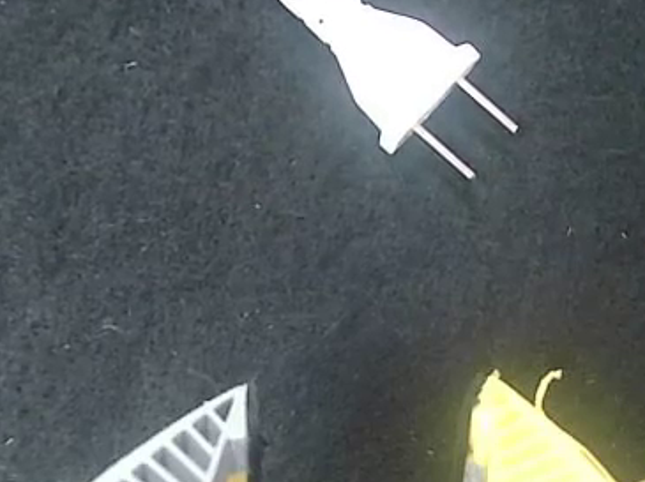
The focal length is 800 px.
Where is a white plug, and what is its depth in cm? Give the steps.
Location: (398, 62)
Endpoints: (351, 94), (438, 34)
Apparent size = sqrt((438 - 351)**2 + (94 - 34)**2) = 106 px
Actual size ~ 2.3 cm
Distance from the camera = focal length * actual size / apparent size = 800 * 2.3 / 106 = 17.4 cm
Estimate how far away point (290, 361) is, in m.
0.163
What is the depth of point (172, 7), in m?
0.172
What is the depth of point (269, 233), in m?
0.167
